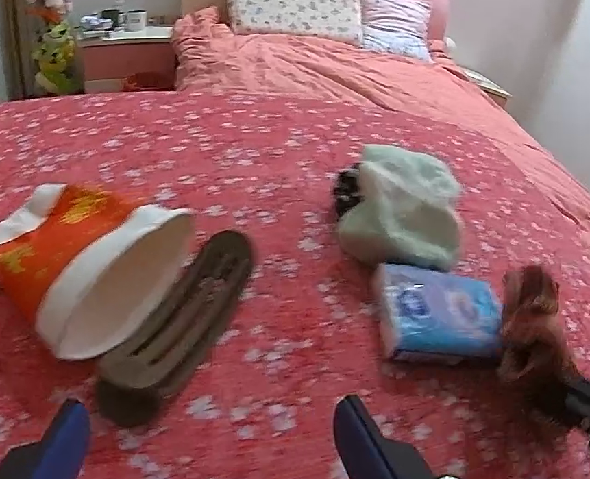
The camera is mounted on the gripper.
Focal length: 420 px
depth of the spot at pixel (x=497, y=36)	240.2 cm.
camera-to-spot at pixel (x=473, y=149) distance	45.9 cm.
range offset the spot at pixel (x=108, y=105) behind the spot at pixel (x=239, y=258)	16.2 cm.
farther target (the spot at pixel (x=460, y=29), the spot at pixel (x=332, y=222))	The spot at pixel (x=460, y=29).
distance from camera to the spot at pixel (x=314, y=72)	144.0 cm.
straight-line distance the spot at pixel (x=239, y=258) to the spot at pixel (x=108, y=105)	26.1 cm.
